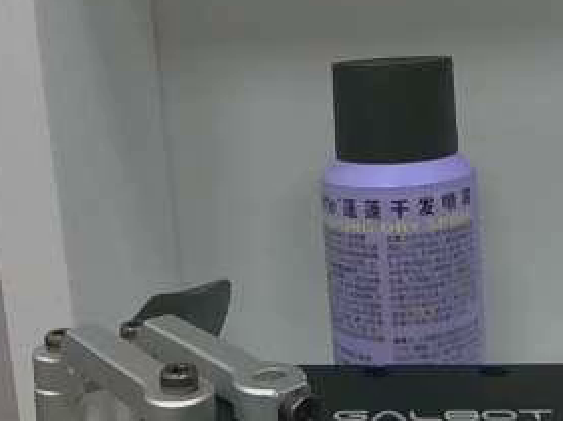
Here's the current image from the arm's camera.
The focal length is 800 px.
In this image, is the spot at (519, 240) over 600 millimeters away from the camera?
no

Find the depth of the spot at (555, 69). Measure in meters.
0.27

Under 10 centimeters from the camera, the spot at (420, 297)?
no

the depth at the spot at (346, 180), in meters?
0.21

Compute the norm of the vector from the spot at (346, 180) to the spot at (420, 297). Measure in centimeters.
4

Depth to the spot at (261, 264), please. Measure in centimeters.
30

